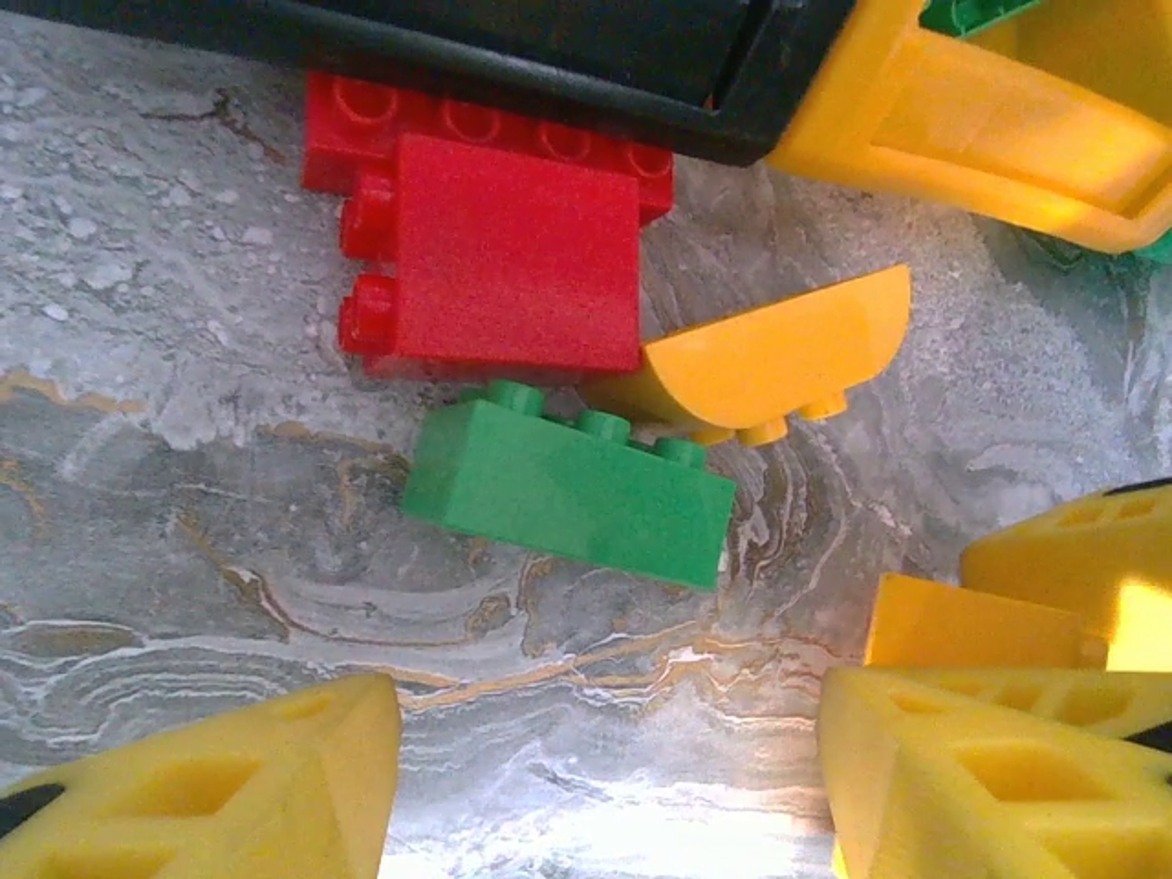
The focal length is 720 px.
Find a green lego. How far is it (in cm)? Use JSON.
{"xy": [510, 475], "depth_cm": 10.6}
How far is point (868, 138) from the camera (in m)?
0.130
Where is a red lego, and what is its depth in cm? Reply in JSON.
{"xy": [510, 248], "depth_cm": 10.6}
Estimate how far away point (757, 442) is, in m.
0.133
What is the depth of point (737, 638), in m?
0.162
